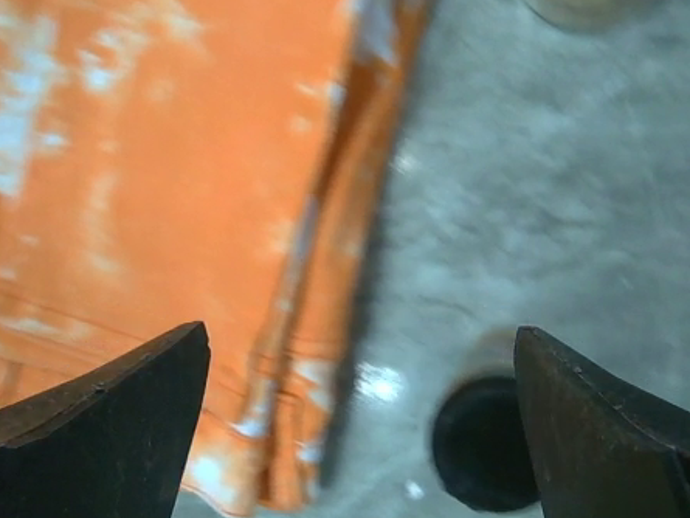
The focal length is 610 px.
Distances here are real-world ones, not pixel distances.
The segment joining the spot at pixel (x=242, y=107) and the spot at pixel (x=313, y=397) has a length of 129 mm.
The z-distance from the camera to the spot at pixel (x=182, y=58) is 275 mm.
The z-distance from the camera to the spot at pixel (x=504, y=284) is 272 mm.
Between the spot at pixel (x=106, y=236) and the spot at pixel (x=250, y=225), the distance is 78 mm.
The estimated distance from the spot at pixel (x=617, y=359) to the spot at pixel (x=504, y=284) is 59 mm.
The camera depth at the spot at pixel (x=617, y=359) is 260 mm.
From the lens, the spot at pixel (x=242, y=107) is about 262 mm away.
